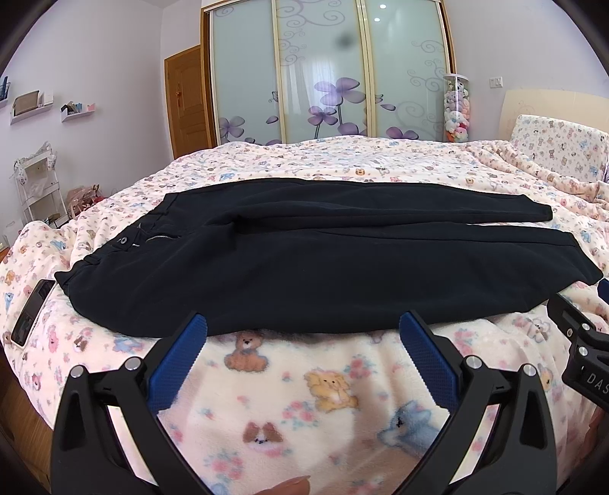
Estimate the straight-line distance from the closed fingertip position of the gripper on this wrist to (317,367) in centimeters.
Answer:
4.8

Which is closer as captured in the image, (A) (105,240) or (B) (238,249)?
(B) (238,249)

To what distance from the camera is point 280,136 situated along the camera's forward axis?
214.2 centimetres

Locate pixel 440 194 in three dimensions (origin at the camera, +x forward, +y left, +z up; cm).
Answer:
(40.3, -27.5, 11.1)

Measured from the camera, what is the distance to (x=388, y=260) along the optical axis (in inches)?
9.71

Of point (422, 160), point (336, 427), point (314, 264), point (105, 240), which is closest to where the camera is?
point (336, 427)

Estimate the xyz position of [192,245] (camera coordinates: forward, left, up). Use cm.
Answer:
(26.1, 13.6, 0.4)

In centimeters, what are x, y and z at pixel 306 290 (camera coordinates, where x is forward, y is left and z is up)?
(22.0, -0.2, -4.0)

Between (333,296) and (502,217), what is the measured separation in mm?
369

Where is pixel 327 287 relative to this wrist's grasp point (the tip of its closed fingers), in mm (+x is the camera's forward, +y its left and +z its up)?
(92, -22, -2)

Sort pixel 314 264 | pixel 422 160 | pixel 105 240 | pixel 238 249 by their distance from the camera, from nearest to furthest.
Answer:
pixel 314 264, pixel 238 249, pixel 105 240, pixel 422 160

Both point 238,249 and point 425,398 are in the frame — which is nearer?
point 425,398

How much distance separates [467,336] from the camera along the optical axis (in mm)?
144

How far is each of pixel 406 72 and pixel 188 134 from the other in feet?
9.118

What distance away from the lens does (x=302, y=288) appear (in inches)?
8.71

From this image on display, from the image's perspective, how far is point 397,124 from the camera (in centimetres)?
190.9

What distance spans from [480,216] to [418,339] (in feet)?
1.162

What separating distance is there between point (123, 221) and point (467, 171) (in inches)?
41.31

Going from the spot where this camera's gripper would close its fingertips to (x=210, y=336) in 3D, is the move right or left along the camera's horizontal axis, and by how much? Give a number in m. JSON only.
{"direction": "left", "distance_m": 0.074}

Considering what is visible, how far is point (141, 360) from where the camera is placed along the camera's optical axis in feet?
0.203

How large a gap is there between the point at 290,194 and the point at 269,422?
0.354m

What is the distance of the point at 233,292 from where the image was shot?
0.690ft

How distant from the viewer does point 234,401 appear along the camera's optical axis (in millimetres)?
118

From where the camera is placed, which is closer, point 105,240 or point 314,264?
point 314,264

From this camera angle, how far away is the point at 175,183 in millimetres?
631

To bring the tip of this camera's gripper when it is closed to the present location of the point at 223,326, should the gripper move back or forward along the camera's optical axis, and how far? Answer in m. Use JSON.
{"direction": "forward", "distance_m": 0.039}

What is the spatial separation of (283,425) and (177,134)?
3586 millimetres
